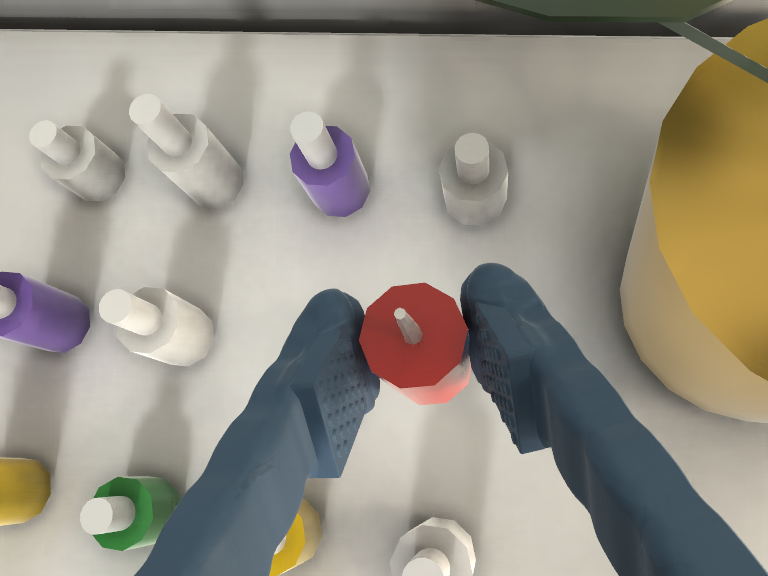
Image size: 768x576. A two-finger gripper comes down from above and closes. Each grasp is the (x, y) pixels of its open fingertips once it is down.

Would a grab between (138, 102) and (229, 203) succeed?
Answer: Yes

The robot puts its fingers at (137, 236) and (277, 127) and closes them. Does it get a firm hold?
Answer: No

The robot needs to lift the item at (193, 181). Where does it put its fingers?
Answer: [[139, 190], [228, 109]]

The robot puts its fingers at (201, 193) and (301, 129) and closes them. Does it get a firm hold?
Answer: No

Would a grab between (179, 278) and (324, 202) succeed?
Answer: No

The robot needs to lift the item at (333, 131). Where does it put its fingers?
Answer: [[276, 196], [382, 138]]

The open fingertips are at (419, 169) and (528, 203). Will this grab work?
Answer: Yes

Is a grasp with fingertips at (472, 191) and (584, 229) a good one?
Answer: No

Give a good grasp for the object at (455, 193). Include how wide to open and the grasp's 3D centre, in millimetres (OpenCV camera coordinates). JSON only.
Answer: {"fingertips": [[413, 192], [537, 181]], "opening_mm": 48, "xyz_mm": [36, -40, 264]}

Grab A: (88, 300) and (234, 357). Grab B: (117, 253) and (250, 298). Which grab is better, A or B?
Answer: A

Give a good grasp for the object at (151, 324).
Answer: [[153, 399], [166, 253]]

